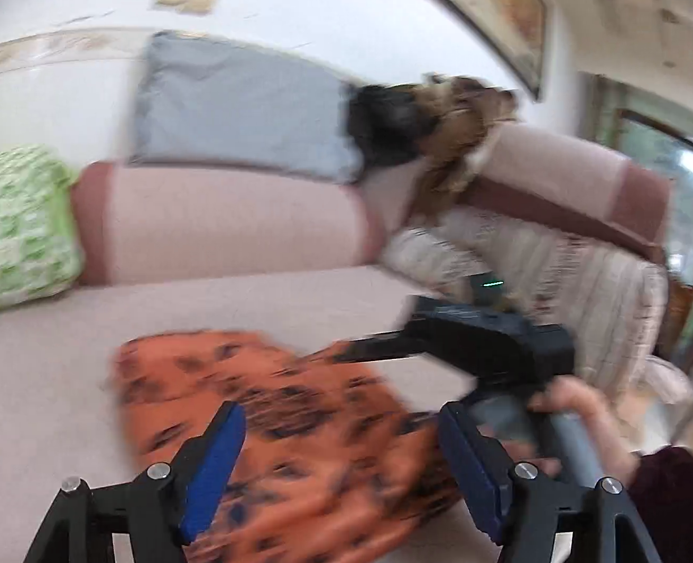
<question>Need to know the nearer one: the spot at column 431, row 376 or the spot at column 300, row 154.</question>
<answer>The spot at column 431, row 376.</answer>
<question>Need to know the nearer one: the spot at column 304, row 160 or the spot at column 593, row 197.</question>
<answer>The spot at column 593, row 197.</answer>
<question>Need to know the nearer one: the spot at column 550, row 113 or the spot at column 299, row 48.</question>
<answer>The spot at column 299, row 48.</answer>
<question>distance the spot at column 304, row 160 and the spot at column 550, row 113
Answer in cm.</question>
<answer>246.8cm.</answer>
